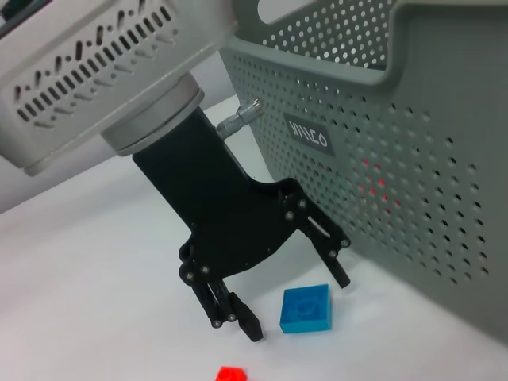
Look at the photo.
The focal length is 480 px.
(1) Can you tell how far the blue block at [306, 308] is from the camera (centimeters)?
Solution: 32
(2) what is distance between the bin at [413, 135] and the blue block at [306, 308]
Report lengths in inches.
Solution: 6
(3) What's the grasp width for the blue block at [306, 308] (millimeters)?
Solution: 33
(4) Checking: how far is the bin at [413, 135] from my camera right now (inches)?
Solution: 9
